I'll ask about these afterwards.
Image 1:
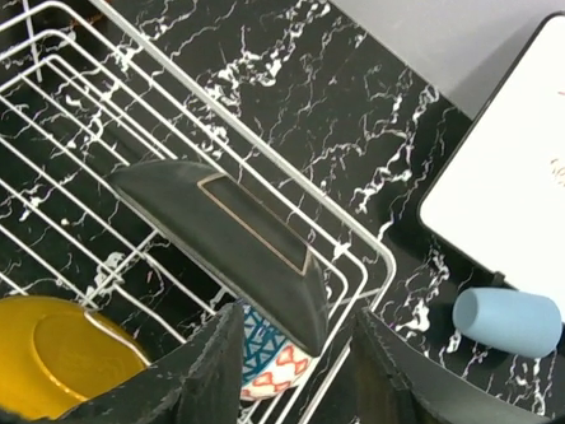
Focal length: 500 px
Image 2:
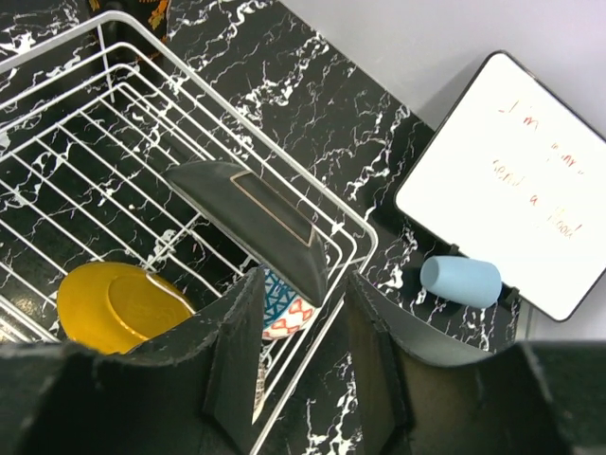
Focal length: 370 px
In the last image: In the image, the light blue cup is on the right.
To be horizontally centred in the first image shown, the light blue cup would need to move left.
